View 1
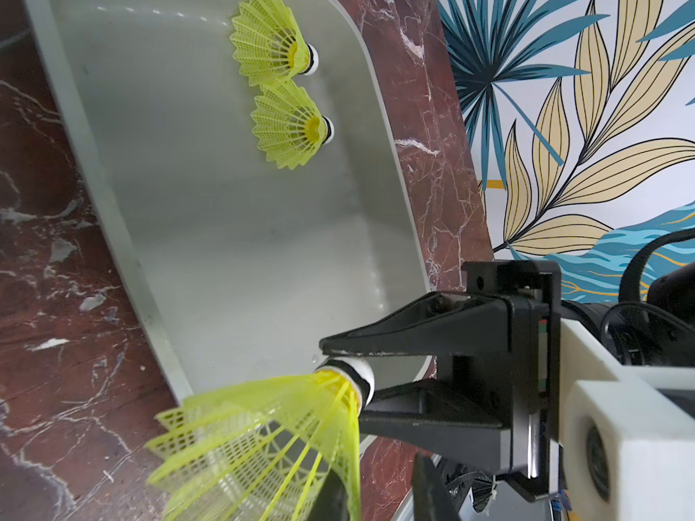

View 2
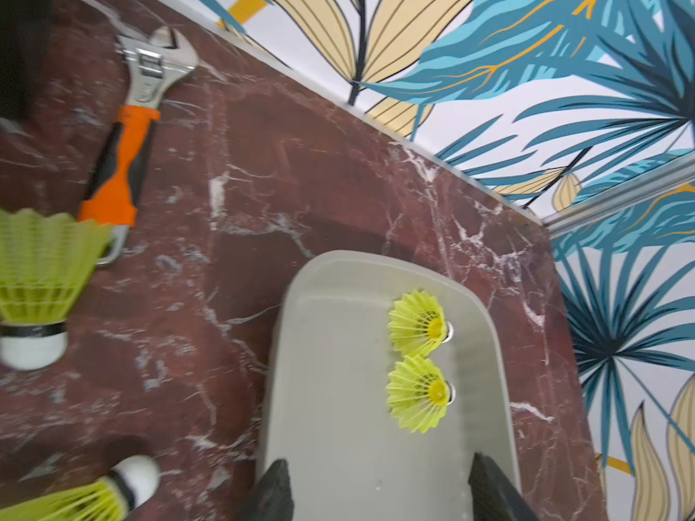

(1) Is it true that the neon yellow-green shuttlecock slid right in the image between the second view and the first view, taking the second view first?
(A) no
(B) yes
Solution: (A)
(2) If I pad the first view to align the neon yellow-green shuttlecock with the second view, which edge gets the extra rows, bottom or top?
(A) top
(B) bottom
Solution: (A)
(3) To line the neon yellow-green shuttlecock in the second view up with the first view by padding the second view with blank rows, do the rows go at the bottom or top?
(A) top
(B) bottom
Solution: (B)
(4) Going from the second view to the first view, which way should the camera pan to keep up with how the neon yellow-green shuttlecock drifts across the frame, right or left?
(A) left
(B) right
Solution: (A)
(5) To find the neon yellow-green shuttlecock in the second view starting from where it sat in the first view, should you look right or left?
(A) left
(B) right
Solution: (B)
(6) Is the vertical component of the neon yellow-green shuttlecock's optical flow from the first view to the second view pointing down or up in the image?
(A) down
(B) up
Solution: (A)
